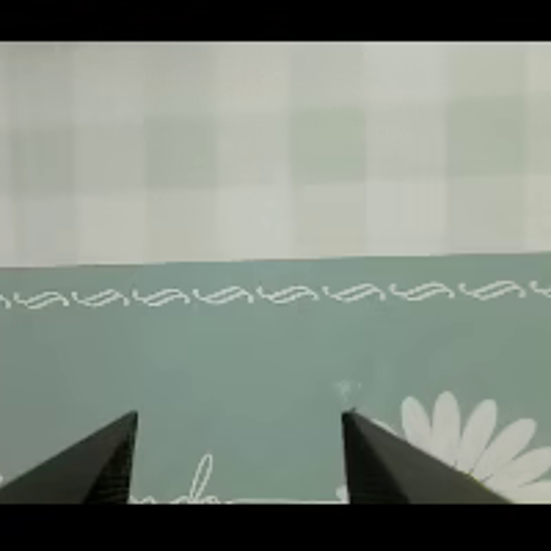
[request] Camera distance of point x=136, y=304, in metres? Digits only.
[reply] 0.353
[request] Work out how far point x=45, y=365 is from the camera's viewpoint. (Unit: metres) Digits only.
[reply] 0.357
[request] For this image, determine the depth of point x=174, y=304. (Unit: metres) Digits only.
[reply] 0.351
[request] What's the camera's distance to point x=48, y=194, in metres? Digits only.
[reply] 0.353
[request] Would point x=409, y=254 be more than 0.2 m from the camera in this shot? Write 1 for yes and 0 for no.
[reply] 1
[request] What is the distance between point x=271, y=86 and point x=136, y=304, measured point to point, in metres? Digits only.
[reply] 0.140
[request] i need the depth for point x=163, y=442
(Unit: metres) Digits only.
[reply] 0.354
